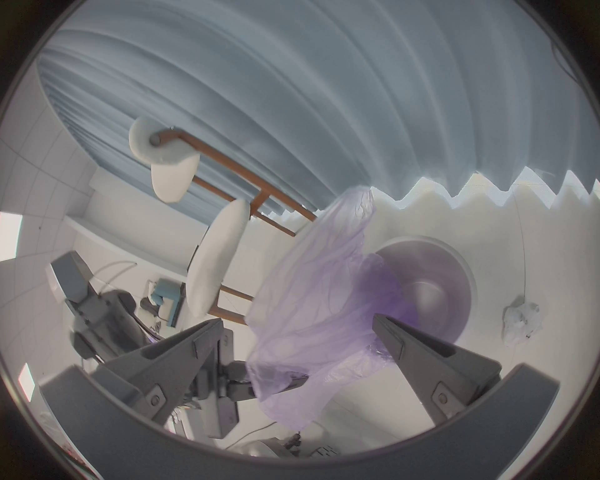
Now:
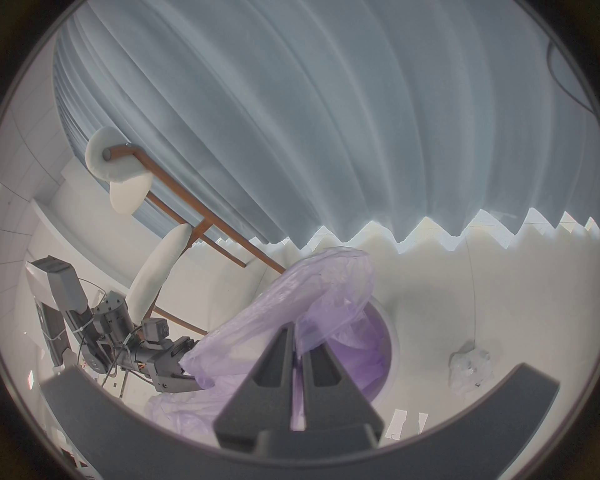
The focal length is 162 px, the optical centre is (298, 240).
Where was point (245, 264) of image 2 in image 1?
[294, 234]
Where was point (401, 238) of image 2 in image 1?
[454, 192]
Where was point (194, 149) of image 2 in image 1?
[235, 125]
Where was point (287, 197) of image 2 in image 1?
[337, 160]
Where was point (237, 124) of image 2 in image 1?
[280, 92]
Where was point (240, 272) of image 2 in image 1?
[290, 242]
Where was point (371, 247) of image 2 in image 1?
[425, 204]
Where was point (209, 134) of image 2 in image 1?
[254, 106]
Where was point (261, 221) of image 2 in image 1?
[310, 188]
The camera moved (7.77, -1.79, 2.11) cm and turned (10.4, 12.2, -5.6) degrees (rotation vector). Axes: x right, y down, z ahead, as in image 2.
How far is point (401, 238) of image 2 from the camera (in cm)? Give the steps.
Match in image 1: (454, 192)
Lens distortion: too large to triangulate
Depth ≈ 45.7 cm
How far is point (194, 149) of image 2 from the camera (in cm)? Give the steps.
Match in image 1: (235, 125)
Lens distortion: too large to triangulate
Depth ≈ 46.5 cm
